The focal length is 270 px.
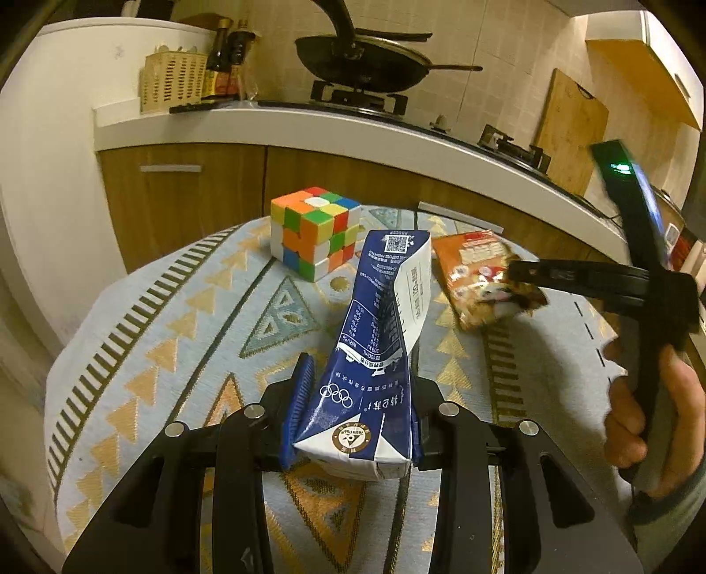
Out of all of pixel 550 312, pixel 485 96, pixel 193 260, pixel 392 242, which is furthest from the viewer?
pixel 485 96

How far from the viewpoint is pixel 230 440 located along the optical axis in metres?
0.061

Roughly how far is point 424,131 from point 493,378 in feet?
1.219

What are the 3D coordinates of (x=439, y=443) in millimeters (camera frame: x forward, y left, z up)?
(66, -25, -43)

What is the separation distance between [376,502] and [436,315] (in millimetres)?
150

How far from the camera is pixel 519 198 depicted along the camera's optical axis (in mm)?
326

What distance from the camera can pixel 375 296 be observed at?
12.4 centimetres

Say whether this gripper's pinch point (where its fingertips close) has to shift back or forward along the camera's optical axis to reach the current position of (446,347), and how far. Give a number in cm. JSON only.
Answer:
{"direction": "forward", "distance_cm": 6.1}

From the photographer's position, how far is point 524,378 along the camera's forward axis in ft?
0.577

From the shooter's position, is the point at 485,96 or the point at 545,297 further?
the point at 485,96

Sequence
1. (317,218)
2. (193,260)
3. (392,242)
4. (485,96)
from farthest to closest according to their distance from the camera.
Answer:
1. (485,96)
2. (193,260)
3. (317,218)
4. (392,242)

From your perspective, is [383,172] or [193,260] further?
[383,172]

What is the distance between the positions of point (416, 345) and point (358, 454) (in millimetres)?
129

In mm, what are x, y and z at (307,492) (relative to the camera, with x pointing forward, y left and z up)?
(105, 22, -98)

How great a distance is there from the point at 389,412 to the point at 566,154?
44.89 inches

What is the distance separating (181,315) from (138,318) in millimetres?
39

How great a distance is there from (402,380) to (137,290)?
0.737 feet

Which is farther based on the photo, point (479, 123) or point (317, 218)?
point (479, 123)

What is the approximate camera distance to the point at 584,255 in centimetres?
37.9

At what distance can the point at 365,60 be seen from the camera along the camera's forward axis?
36.8 centimetres

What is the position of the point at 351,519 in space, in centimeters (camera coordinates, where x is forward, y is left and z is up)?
(9.8, 0.1, -10.9)

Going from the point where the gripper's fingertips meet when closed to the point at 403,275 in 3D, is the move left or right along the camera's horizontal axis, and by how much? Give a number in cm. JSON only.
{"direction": "right", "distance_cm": 2.5}

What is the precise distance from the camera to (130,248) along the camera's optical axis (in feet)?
1.493

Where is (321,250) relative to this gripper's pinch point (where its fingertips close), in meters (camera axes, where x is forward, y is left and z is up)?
(0.078, 0.024, 0.067)

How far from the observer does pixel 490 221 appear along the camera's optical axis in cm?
36.9

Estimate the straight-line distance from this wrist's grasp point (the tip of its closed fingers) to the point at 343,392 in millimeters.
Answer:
43

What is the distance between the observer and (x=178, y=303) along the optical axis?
0.585ft
